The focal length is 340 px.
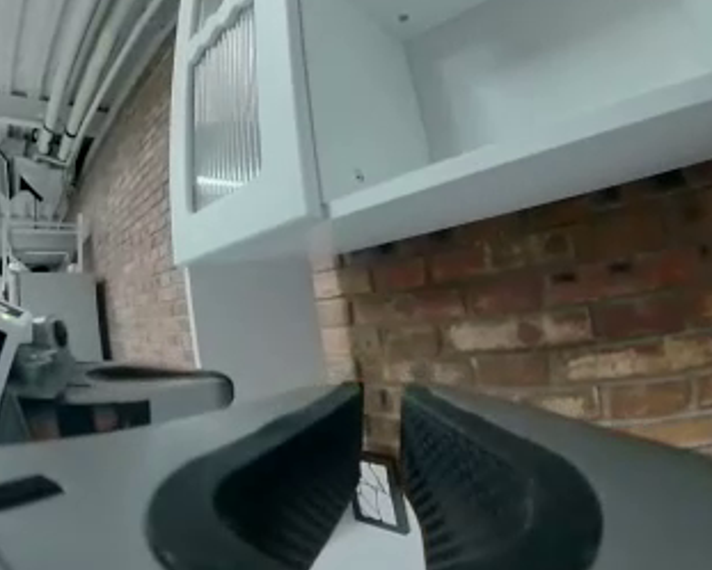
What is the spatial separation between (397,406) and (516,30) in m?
0.657

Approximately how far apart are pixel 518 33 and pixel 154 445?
1.787 feet

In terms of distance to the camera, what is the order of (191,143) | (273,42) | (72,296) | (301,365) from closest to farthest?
(273,42), (191,143), (301,365), (72,296)

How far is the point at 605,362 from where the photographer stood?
1.355ft

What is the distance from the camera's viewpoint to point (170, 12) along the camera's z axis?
1266 millimetres

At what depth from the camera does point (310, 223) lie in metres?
0.299

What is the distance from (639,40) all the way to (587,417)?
0.514 m

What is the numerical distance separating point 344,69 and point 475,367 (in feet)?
1.550

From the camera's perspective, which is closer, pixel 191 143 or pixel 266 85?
pixel 266 85

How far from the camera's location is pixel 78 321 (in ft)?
6.496

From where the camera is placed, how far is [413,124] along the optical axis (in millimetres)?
449

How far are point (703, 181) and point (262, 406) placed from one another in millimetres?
524

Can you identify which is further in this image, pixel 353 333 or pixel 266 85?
pixel 353 333

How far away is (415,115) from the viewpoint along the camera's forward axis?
46.2 cm

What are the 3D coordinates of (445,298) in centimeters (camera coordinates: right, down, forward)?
(14.5, 2.5, 56.0)

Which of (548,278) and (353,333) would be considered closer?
(548,278)

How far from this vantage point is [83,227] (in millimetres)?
2465

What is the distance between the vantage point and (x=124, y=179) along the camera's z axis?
169.7 centimetres

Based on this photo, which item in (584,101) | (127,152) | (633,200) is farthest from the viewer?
(127,152)

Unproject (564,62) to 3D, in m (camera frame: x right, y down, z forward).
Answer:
(0.265, -0.275, 0.336)

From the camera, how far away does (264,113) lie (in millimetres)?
309

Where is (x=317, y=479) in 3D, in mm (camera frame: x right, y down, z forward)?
(-11, 55, 94)

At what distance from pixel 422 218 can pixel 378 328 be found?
1.096 feet
